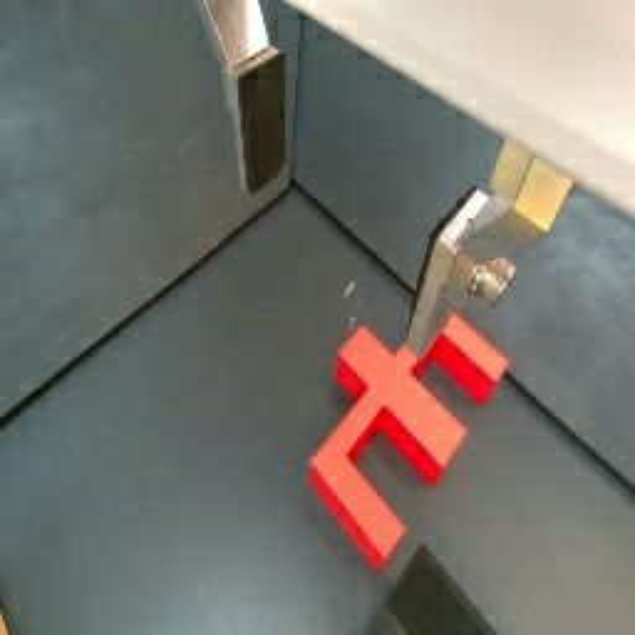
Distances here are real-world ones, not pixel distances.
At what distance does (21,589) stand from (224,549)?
13.4 centimetres

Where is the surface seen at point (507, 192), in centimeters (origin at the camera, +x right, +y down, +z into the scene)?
(5.0, -2.4, 9.8)

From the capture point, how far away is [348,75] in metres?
0.410

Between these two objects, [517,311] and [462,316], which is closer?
[517,311]

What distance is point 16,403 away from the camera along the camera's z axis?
308 mm

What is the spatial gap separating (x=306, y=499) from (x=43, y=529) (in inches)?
7.38

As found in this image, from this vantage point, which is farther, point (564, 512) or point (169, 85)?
point (169, 85)

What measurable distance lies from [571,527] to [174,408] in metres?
0.308

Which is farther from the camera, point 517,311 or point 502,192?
point 517,311

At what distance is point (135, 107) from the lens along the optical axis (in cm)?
34.2

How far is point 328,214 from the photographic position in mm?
427

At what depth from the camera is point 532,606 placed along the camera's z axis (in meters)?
0.254

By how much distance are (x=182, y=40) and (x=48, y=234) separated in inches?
7.00

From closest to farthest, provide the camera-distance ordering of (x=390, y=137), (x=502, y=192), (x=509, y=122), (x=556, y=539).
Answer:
(x=509, y=122)
(x=502, y=192)
(x=556, y=539)
(x=390, y=137)

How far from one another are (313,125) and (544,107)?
1.301 feet

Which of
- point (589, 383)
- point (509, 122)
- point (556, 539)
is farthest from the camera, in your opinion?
point (589, 383)

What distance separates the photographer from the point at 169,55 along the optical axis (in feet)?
1.164

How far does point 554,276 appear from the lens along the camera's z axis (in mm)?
311

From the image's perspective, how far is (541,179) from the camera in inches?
3.39

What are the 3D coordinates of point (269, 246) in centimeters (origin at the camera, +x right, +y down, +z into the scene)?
(-4.2, -5.7, 40.4)

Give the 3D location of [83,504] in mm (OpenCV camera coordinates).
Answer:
(-166, 102, 282)

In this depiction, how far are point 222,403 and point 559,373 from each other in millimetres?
273

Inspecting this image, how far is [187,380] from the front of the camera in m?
0.330
